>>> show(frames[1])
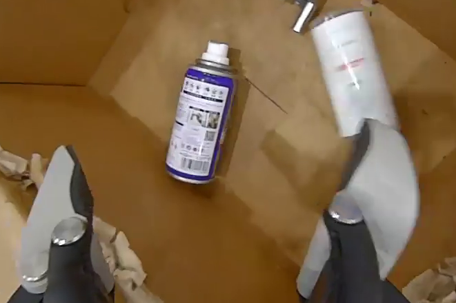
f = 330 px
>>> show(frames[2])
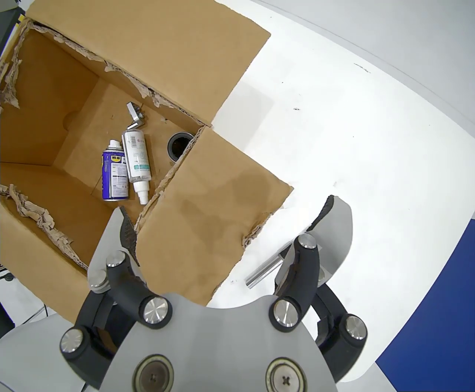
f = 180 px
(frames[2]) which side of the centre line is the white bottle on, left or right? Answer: left
